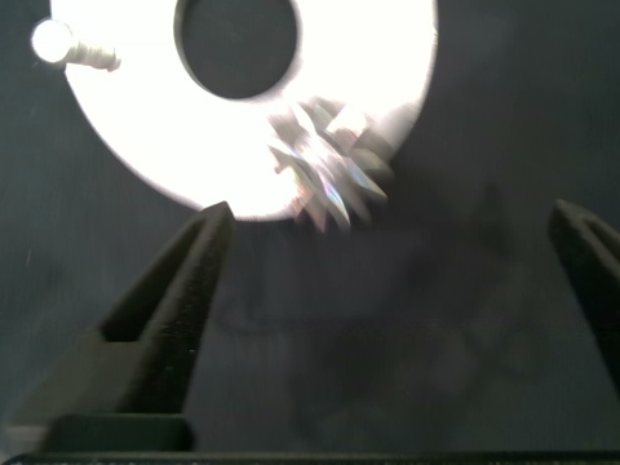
the depth at the disc @ (359, 78)?
(A) 96 mm (B) 156 mm
B
Tell me the distance from the camera to point (371, 350).
(A) 51 mm (B) 196 mm (C) 100 mm (D) 26 mm
B
Report the depth value at point (521, 181).
(A) 84 mm (B) 165 mm (C) 323 mm
B
